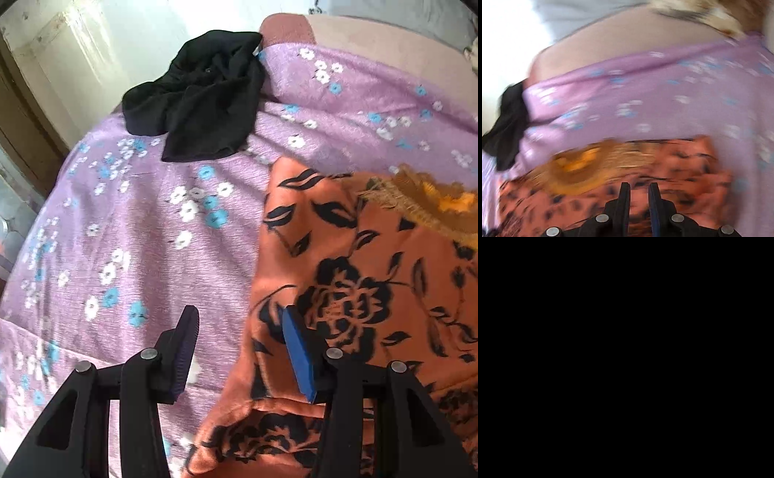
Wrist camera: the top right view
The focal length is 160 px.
Work out how far the black garment @ x=506, y=126 is from the camera's viewpoint. Depth: 17.2 in.
How far is the black garment @ x=506, y=126 to pixel x=654, y=21? Just about 21.6 in.
Need to know if pixel x=518, y=232 is further from the camera than pixel x=724, y=20. No.
How far is it from pixel x=629, y=80 over to pixel x=634, y=198? About 11.0 in apart.
What's the depth to pixel x=716, y=158? 6.8 in or so.
